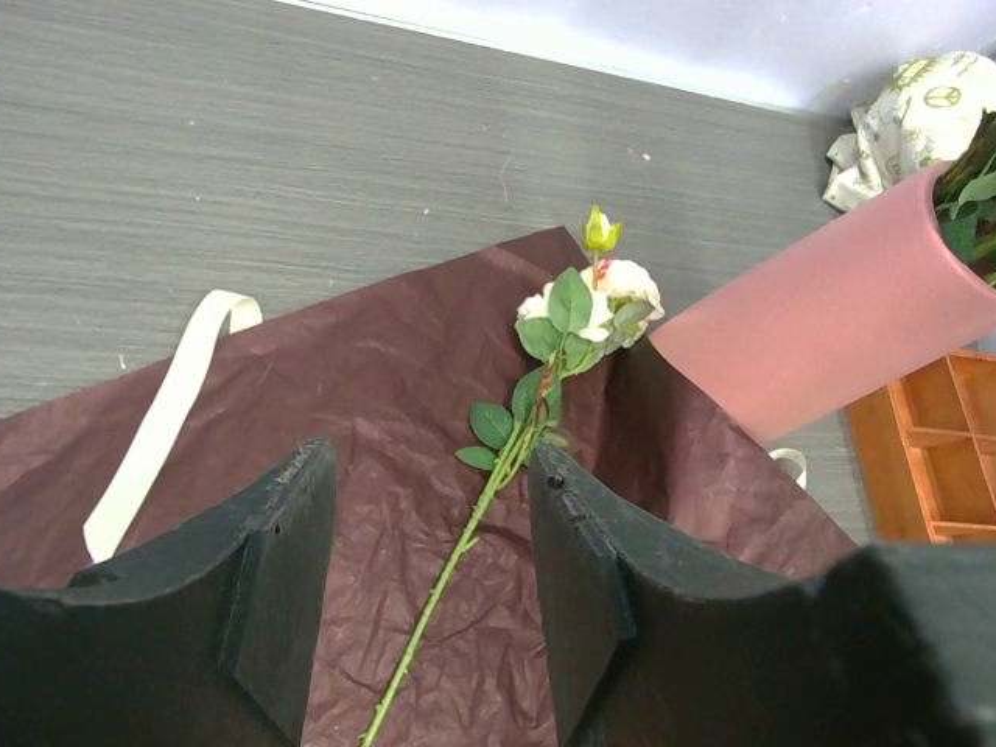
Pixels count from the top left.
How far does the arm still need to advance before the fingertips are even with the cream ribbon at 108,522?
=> 11.3 centimetres
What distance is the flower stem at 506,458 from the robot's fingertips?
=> 35.3 centimetres
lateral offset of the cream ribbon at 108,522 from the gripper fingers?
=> 20.0 centimetres to the left
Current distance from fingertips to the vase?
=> 31.7 centimetres
